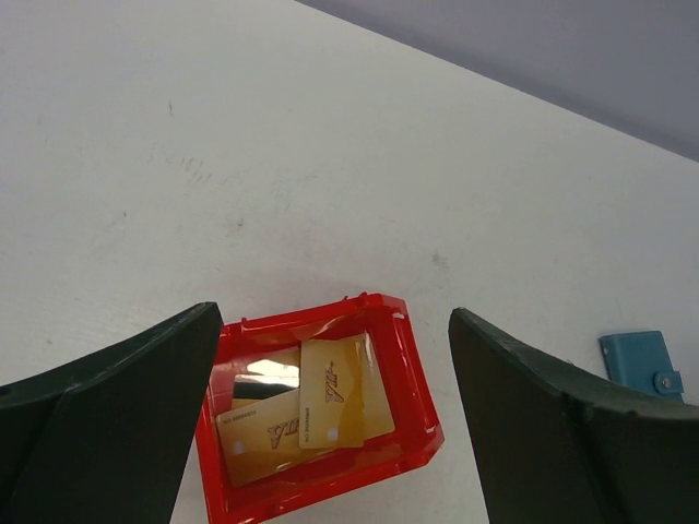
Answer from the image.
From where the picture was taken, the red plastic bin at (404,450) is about 31 cm away.
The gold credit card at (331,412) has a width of 5 cm.
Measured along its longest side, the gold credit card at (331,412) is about 8 cm.
